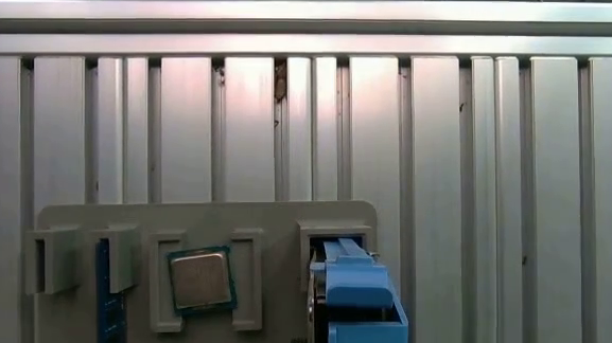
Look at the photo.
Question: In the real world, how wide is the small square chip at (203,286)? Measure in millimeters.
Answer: I'd estimate 34 millimeters.

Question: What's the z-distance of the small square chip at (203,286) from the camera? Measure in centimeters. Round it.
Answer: Somewhere near 24 centimeters.

